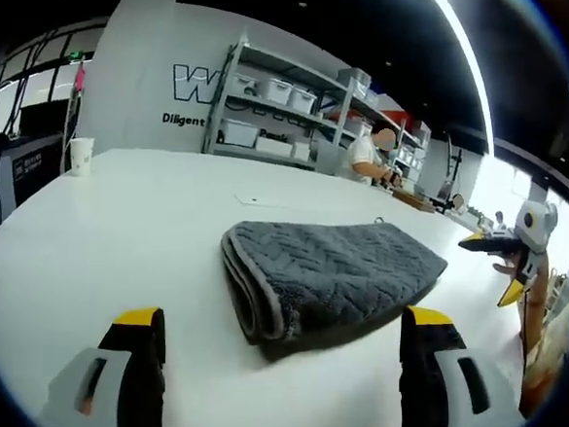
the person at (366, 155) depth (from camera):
1.46 m
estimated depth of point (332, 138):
3.20 m
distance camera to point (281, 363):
0.12 m
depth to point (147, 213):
0.25 m
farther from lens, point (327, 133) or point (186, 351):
point (327, 133)
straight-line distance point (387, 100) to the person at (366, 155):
3.44 m
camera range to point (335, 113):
2.93 m
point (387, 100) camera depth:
3.66 m
